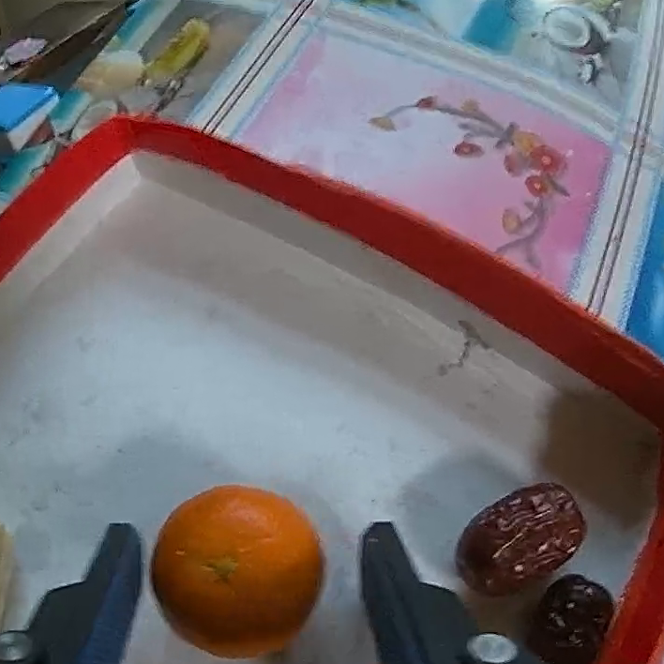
[request] How wide do my fingers need to spread to hold the orange at pixel (235, 565)?
[reply] About 3.2 centimeters
[request] Estimate depth: the tray at pixel (178, 316).
[reply] About 16.3 centimeters
[request] distance from the orange at pixel (235, 565) to the tray at pixel (178, 316)?
[reply] About 8.4 centimeters
[request] For this image, determine the depth of the orange at pixel (235, 565).
[reply] About 10.0 centimeters
